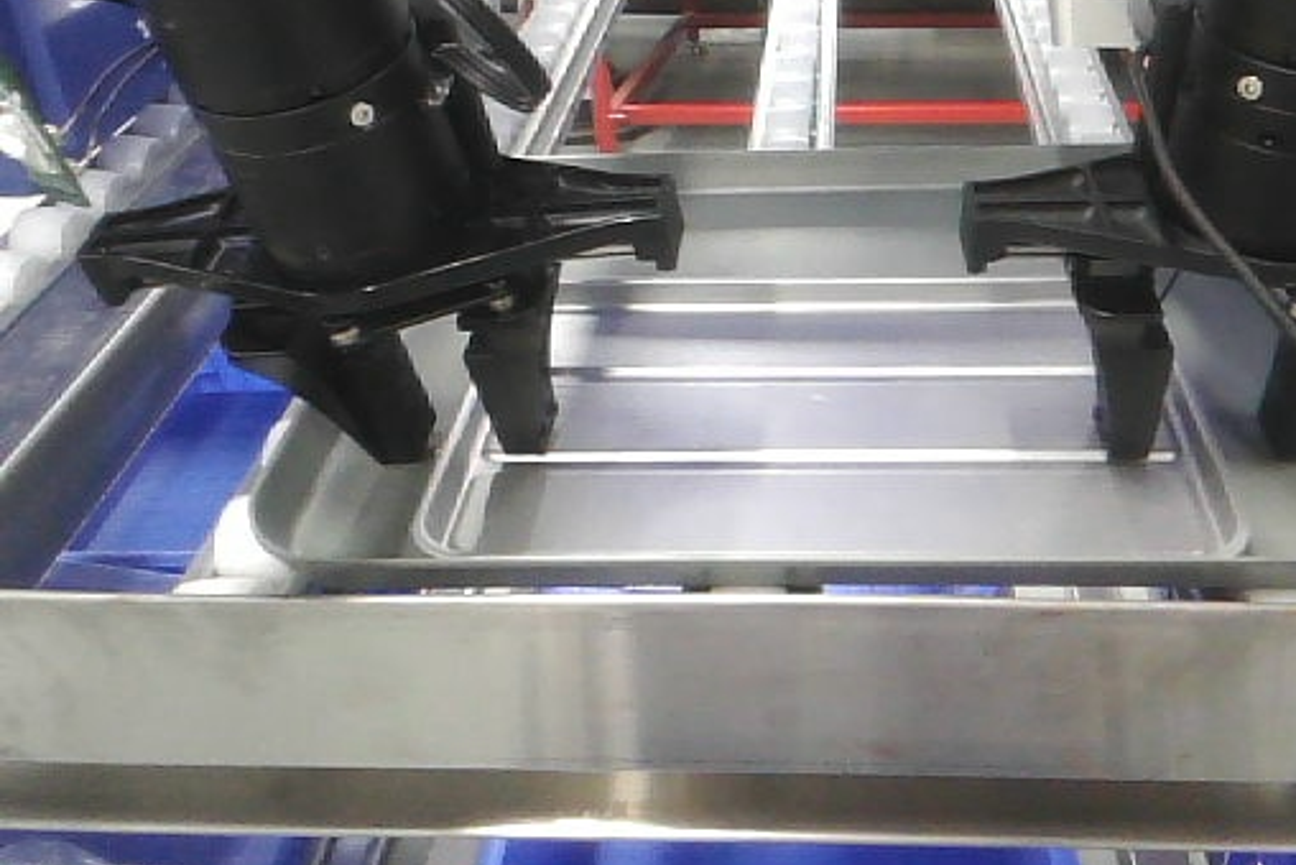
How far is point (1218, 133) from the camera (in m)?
0.313
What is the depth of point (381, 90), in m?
0.298
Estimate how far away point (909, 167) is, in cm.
54.6
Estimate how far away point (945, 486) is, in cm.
38.2
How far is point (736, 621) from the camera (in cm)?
32.1
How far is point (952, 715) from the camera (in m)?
0.338
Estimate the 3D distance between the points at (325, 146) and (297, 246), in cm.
3.2
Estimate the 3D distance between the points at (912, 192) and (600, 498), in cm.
22.6
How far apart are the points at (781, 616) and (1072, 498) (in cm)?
10.4
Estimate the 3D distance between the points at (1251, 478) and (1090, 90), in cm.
31.2
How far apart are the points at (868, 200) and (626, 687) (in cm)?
26.7
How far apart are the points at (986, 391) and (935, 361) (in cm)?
2.4
